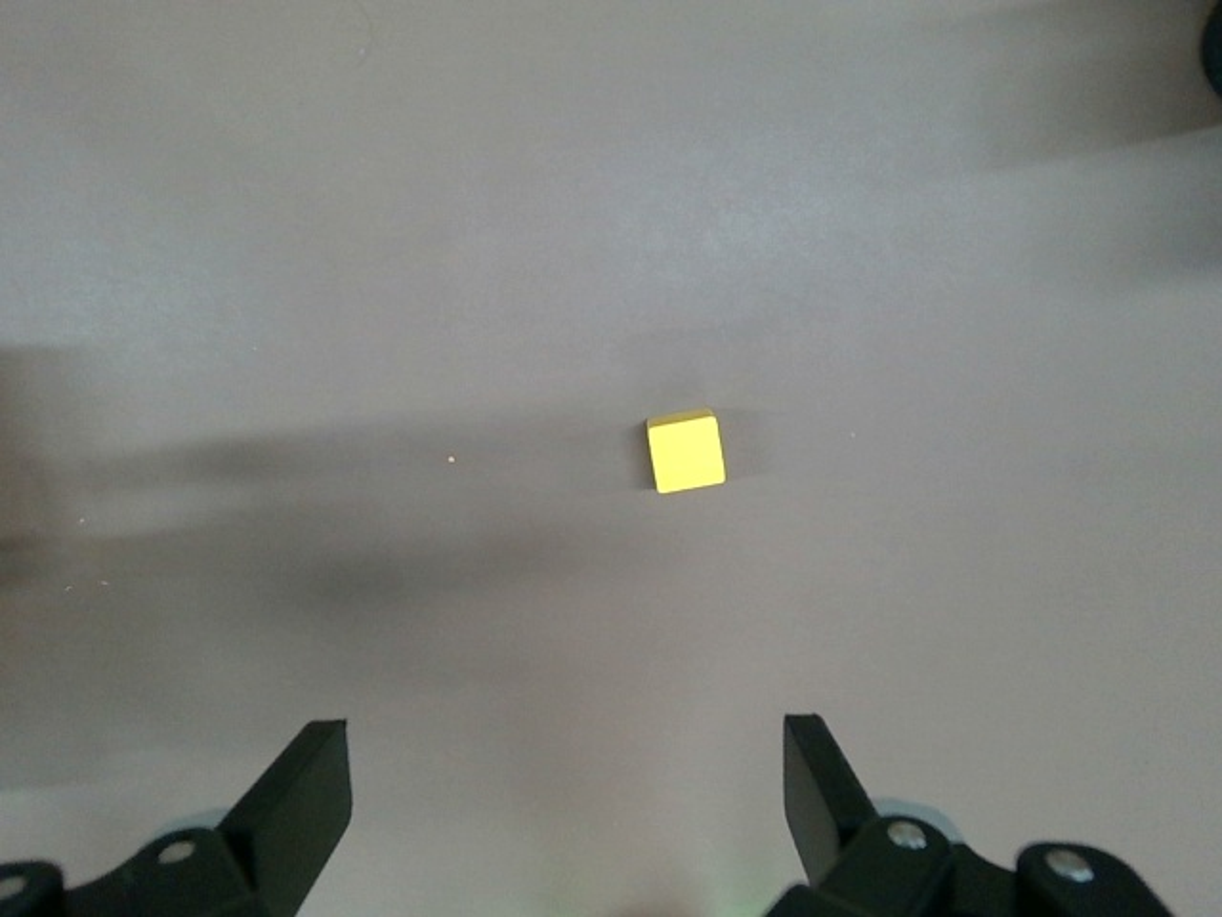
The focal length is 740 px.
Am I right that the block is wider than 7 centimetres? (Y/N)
N
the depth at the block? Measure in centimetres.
53.1 centimetres
